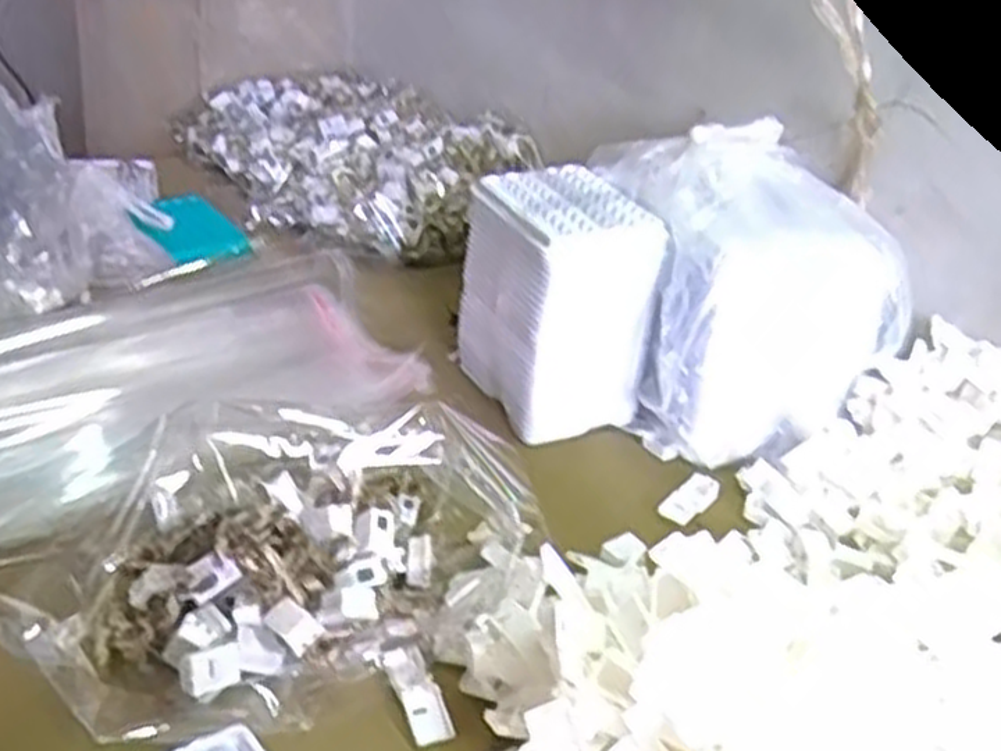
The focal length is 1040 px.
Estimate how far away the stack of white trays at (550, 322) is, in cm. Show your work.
Endpoints: (564, 165), (562, 440)
Physical size ≈ 20.2 cm
Size in the image = √((564 − 562)² + (440 − 165)²) = 275 px
Distance = focal length × physical size / size in the image = 1040 × 20.2 / 275 = 76.4 cm
